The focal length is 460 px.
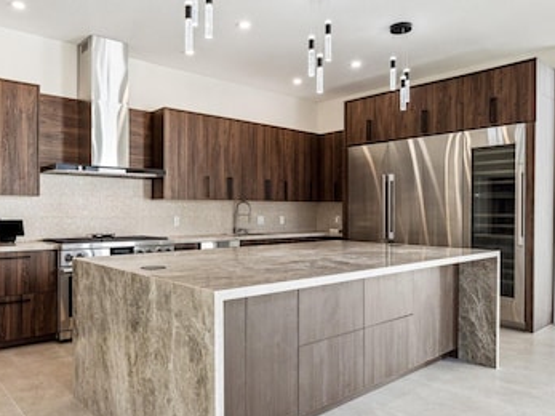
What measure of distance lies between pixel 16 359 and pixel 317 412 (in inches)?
92.0

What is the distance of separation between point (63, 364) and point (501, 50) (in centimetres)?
509

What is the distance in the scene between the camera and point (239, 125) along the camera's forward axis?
561 cm

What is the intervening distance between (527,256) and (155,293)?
3.90 meters

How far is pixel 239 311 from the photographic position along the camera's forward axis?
82.9 inches

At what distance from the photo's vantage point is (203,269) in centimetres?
219

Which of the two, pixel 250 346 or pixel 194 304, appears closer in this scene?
pixel 194 304

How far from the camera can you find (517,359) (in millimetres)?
3791

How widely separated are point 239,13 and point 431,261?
8.33 feet

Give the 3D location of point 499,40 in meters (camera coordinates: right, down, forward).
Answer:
(2.10, -1.61, 4.78)

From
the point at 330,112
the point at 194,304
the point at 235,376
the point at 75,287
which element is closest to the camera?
the point at 194,304

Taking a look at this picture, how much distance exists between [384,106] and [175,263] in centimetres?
388

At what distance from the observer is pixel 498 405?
2883 millimetres

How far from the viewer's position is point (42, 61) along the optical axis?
4228mm

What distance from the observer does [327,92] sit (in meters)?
6.70

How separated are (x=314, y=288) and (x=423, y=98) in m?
3.47

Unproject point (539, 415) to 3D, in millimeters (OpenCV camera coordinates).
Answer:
(1438, 1159, 2766)

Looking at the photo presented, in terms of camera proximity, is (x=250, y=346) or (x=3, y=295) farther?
(x=3, y=295)

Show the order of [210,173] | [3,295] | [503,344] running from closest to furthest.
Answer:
1. [3,295]
2. [503,344]
3. [210,173]

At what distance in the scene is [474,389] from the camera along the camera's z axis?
3126 mm

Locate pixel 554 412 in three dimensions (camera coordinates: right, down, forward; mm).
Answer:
(1541, 1159, 2818)

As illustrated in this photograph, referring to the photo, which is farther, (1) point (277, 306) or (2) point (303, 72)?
(2) point (303, 72)

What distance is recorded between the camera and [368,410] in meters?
2.74
